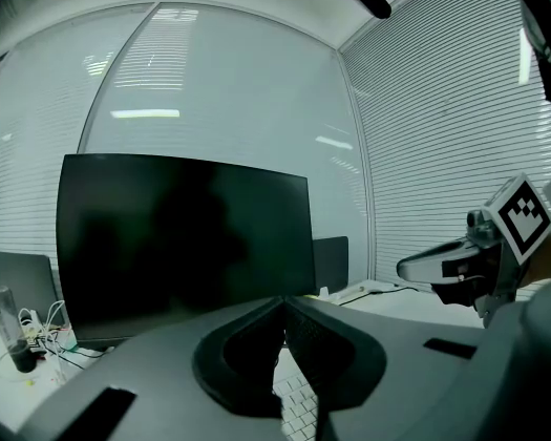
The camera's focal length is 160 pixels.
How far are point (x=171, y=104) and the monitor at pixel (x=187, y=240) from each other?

It's about 43.8 cm.

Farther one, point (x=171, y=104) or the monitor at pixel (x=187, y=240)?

Point (x=171, y=104) sits farther back.

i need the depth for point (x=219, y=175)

Point (x=219, y=175) sits about 30.0 cm away.

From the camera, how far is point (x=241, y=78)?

Roughly 44.6 cm from the viewpoint.

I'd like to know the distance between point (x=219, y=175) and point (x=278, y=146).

I get 30.5 cm.

